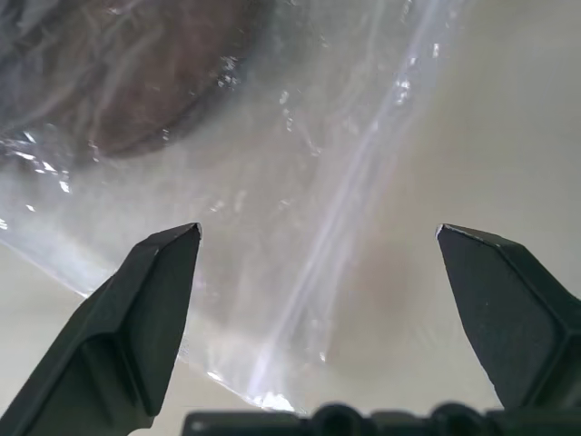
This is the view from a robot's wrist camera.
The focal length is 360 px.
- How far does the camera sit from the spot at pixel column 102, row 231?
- approx. 14.4 cm
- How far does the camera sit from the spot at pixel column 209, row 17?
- approx. 14.0 cm
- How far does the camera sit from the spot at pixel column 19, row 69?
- approx. 13.9 cm
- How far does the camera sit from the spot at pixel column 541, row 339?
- approx. 6.3 cm
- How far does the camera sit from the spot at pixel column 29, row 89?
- approx. 14.0 cm
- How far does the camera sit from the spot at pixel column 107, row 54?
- approx. 14.1 cm
